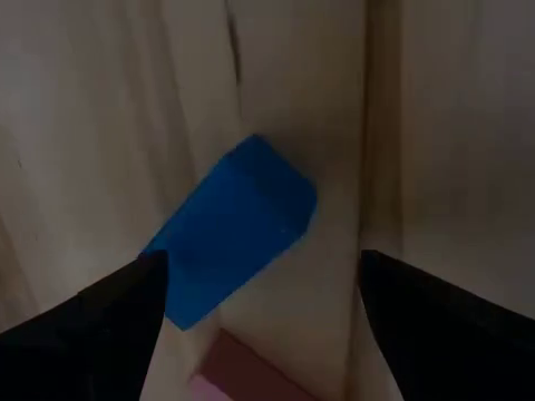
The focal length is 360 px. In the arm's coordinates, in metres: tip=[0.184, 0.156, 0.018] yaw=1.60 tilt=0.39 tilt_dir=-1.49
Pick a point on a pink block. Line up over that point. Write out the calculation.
Pink block: pixel (236, 373)
Where the gripper would land: (272, 266)
Error right in the picture ≈ -0.017 m
Error up in the picture ≈ -0.059 m
Picture right, in the arm's axes = (cos(yaw), sin(yaw)) = (cos(1.60), sin(1.60)) = (-0.029, 1.000)
Picture up, in the arm's axes = (-sin(yaw), cos(yaw)) = (-1.000, -0.029)
Move = error right × picture right + error up × picture up = -0.017 × (-0.029, 1.000) + (-0.059) × (-1.000, -0.029) = (0.059, -0.015) m
Goal = tip + move = (0.184, 0.156) + (0.059, -0.015) = (0.243, 0.141) m
Distance to move = √(0.059² + (-0.015)²) = 0.061 m
Lined up before moving (within 0.02 m)? 0.061 ≥ 0.02, so no
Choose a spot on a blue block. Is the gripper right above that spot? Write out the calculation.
Blue block: pixel (231, 227)
Where the gripper would land: (272, 266)
Error right in the picture ≈ -0.009 m
Error up in the picture ≈ 0.016 m
Picture right, in the arm's axes = (cos(yaw), sin(yaw)) = (cos(1.60), sin(1.60)) = (-0.029, 1.000)
Picture up, in the arm's axes = (-sin(yaw), cos(yaw)) = (-1.000, -0.029)
Move = error right × picture right + error up × picture up = -0.009 × (-0.029, 1.000) + 0.016 × (-1.000, -0.029) = (-0.016, -0.009) m
Goal = tip + move = (0.184, 0.156) + (-0.016, -0.009) = (0.168, 0.147) m
Distance to move = √((-0.016)² + (-0.009)²) = 0.018 m
Lined up (within 0.02 m)? 0.018 < 0.02, so yes
